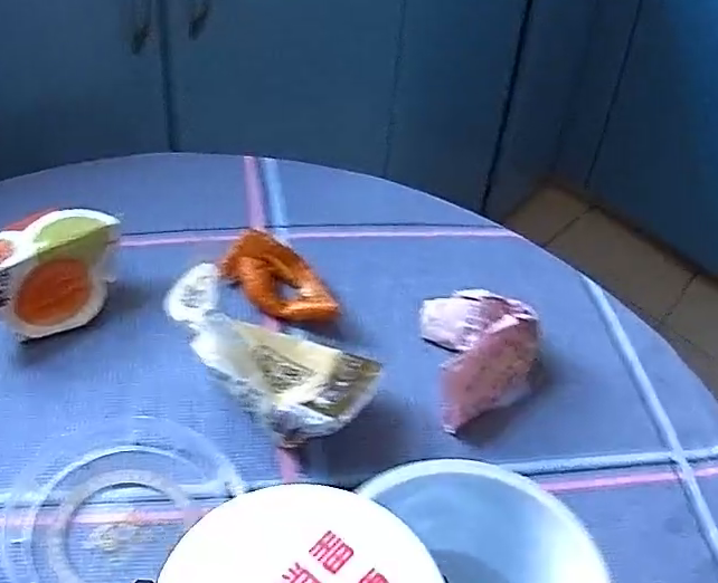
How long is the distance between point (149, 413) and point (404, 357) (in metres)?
0.110

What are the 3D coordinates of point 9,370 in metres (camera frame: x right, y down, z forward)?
(-0.150, 0.029, 0.269)

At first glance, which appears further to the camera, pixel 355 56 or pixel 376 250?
pixel 355 56

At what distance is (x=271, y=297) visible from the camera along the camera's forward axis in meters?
0.305

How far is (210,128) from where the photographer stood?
26.55 inches

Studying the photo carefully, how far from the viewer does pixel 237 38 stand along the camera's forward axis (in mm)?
640

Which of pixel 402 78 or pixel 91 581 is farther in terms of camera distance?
pixel 402 78

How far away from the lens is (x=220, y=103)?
2.186ft

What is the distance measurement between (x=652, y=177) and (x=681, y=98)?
0.662 feet

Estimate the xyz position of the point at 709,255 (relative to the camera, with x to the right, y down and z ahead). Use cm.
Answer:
(77.7, -11.4, 140.0)

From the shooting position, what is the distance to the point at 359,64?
32.08 inches

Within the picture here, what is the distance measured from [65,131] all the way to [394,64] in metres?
0.471

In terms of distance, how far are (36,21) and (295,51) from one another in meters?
0.310

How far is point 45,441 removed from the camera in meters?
0.245

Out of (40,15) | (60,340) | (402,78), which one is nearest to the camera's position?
(60,340)

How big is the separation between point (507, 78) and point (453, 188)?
22.0 cm

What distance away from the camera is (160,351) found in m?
0.286

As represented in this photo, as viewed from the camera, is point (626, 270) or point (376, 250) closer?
point (376, 250)

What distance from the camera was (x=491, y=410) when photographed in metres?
0.281

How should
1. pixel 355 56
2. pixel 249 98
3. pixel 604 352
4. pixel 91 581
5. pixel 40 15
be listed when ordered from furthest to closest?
pixel 355 56 → pixel 249 98 → pixel 40 15 → pixel 604 352 → pixel 91 581

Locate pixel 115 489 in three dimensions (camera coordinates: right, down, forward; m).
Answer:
(-0.088, 0.070, 0.232)

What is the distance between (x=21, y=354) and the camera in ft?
0.909

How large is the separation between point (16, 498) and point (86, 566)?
1.65 inches
